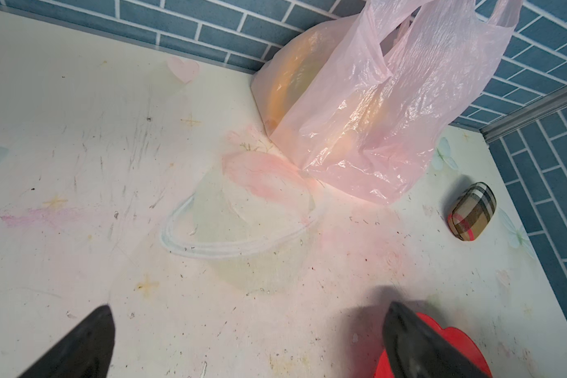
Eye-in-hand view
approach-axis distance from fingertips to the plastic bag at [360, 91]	28 cm
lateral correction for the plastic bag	right: 15 cm
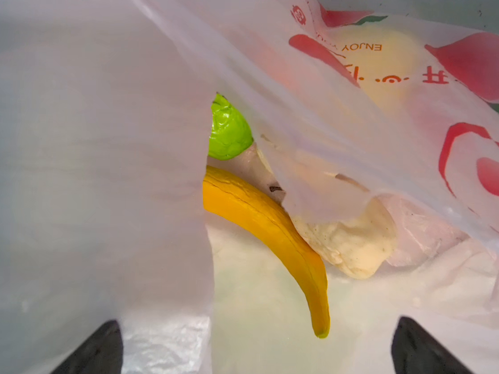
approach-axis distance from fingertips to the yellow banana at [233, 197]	16 cm
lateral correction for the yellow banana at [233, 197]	left: 2 cm
